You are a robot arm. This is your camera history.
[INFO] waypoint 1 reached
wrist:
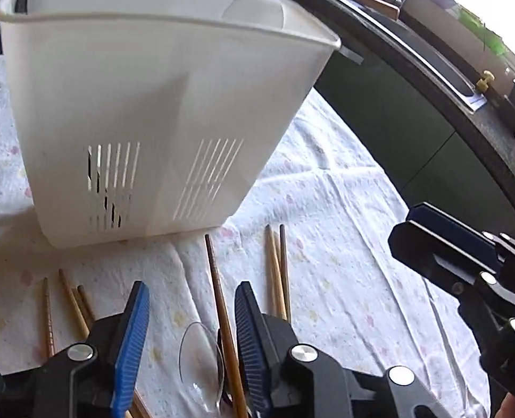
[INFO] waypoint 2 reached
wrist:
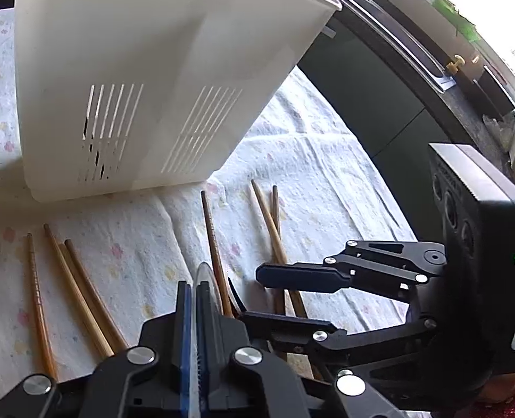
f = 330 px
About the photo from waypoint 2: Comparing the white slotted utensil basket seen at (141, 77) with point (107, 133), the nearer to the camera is the white slotted utensil basket seen at (141, 77).
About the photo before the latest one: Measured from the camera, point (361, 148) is 40.3 centimetres away.
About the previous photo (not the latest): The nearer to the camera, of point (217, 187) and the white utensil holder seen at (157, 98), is the white utensil holder seen at (157, 98).
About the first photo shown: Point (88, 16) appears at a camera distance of 7.7 centimetres.
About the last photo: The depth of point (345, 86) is 66.3 centimetres.
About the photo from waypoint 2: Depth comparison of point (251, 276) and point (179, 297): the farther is point (251, 276).
